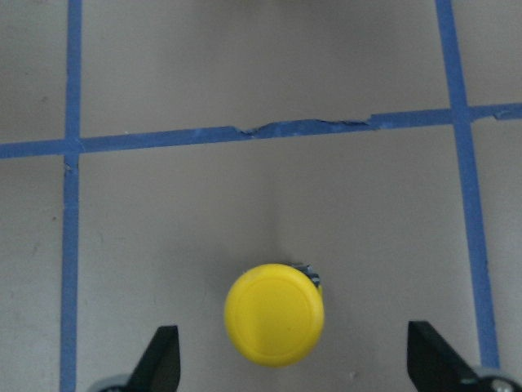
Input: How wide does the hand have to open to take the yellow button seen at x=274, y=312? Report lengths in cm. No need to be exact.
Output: 5 cm
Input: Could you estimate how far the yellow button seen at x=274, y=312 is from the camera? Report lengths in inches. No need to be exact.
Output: 7 in
